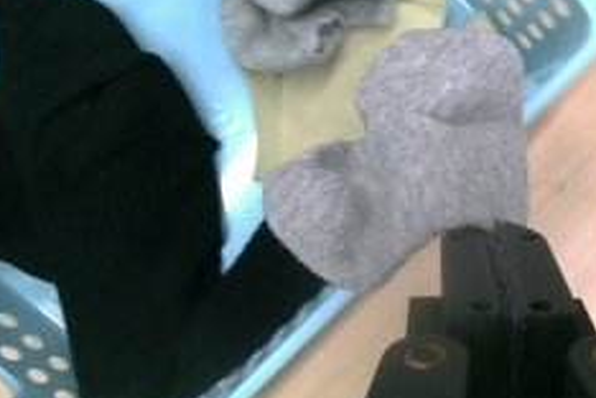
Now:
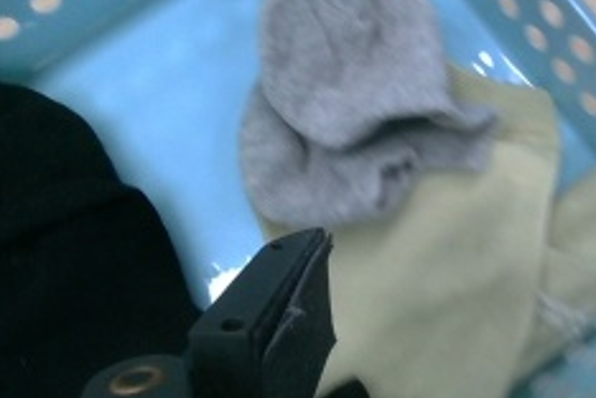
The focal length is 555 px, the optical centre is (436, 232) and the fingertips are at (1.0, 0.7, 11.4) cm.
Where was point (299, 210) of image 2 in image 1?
[267, 60]
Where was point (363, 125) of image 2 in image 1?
out of view
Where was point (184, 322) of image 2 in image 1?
[205, 143]
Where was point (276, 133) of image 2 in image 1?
[245, 8]
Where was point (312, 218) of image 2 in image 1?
[276, 65]
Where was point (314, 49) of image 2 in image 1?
out of view
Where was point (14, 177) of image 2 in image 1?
[72, 51]
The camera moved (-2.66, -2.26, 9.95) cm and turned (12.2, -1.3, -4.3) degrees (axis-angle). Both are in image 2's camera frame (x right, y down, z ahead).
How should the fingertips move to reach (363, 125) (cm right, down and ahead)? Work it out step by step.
In image 1: out of view, so can't triangulate
Estimated depth ≈ 16.2 cm
Right of the camera = (x − centre x) × depth ÷ focal length = (363 − 436) × 16.2 ÷ 555 = -2.1 cm
Down from the camera = (y − centre y) × depth ÷ focal length = (125 − 232) × 16.2 ÷ 555 = -3.1 cm
Offset = (right, down, depth) − fingertips = (-2.1, -3.1, 16.2) − (1.0, 0.7, 11.4) = (-3.1, -3.8, 4.8) cm
Would the fingertips close on that exact spot? no
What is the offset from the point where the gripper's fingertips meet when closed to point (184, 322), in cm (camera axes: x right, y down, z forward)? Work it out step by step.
In image 1: (205, 143)
Lens distortion: small
With the camera's turn undone = (205, 143) rotated by (-12.2, 1.3, 4.3) degrees = (226, 246)
Parallax in y = 246 − 322 = -76 px
Pixels from centre = 246 − 232 = 14 px
Depth = (focal length × move down − pixels from centre × move ahead) ÷ parallax = (555 × (-2.26) − 14 × 9.95) ÷ (-76) = (-1254.3 − 139.3) ÷ (-76) = -1393.6 ÷ (-76) = 18.3 cm
Right of the camera = (x − centre x) × depth ÷ focal length = (184 − 436) × 18.3 ÷ 555 = -8.3 cm
Down from the camera = (y − centre y) × depth ÷ focal length = (322 − 232) × 18.3 ÷ 555 = 3.0 cm
Offset = (right, down, depth) − fingertips = (-8.3, 3.0, 18.3) − (1.0, 0.7, 11.4) = (-9.3, 2.3, 6.9) cm
Would the fingertips close on that exact spot? no
